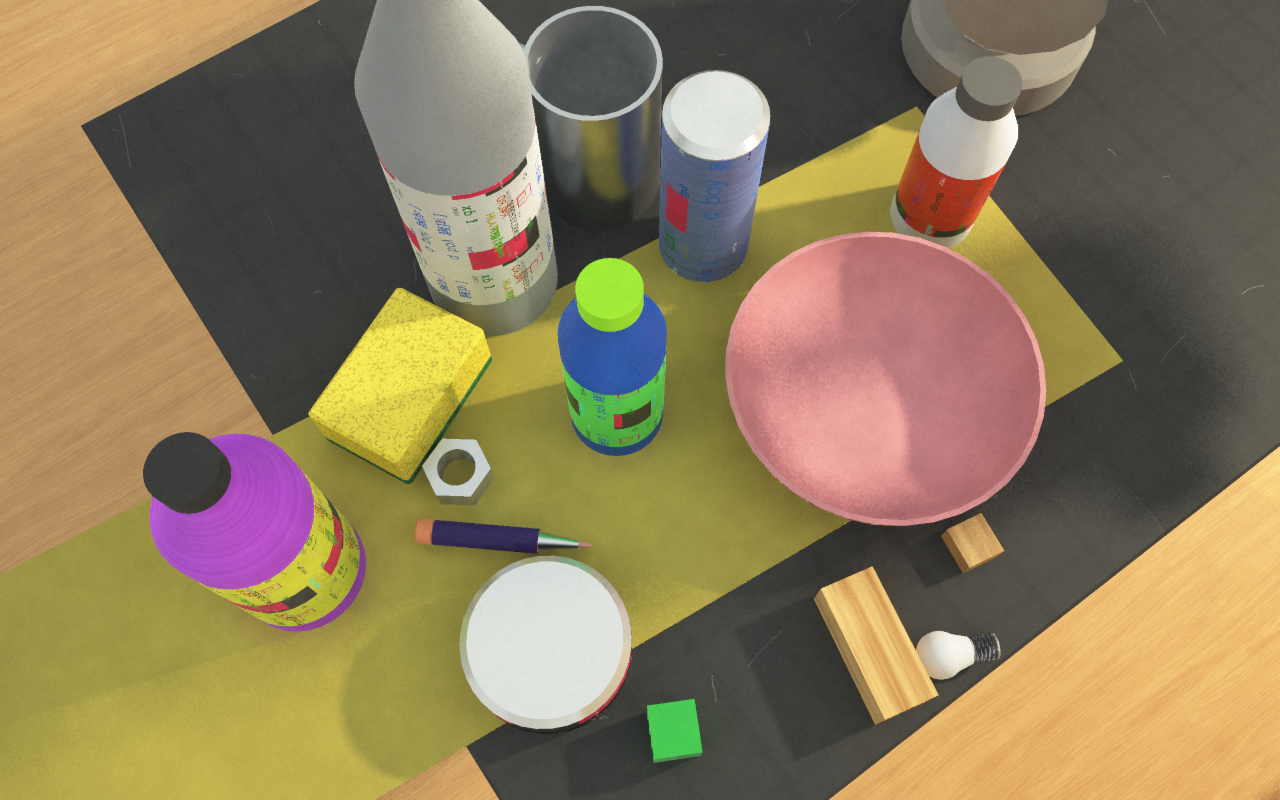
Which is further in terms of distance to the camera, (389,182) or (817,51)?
(817,51)

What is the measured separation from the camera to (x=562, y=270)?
66.6 cm

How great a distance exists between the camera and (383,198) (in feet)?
2.247

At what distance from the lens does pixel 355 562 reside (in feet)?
1.892

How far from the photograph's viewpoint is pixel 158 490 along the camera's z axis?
43.6 centimetres

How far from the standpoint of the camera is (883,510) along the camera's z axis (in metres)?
0.587

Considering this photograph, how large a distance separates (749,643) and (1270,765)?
36.67 inches

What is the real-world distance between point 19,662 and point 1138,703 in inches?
43.86

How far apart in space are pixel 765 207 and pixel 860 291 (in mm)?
83

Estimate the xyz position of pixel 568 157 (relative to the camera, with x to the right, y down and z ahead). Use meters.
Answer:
(-0.039, -0.132, 0.610)

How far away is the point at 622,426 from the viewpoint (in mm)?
579

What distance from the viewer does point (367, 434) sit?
0.584 meters

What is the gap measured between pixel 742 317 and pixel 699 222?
0.185 feet

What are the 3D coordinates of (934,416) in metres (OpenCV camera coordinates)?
(0.164, 0.009, 0.625)

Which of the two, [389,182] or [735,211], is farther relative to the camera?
[735,211]

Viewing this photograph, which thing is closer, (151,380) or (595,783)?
(595,783)

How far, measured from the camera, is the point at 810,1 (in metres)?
0.740
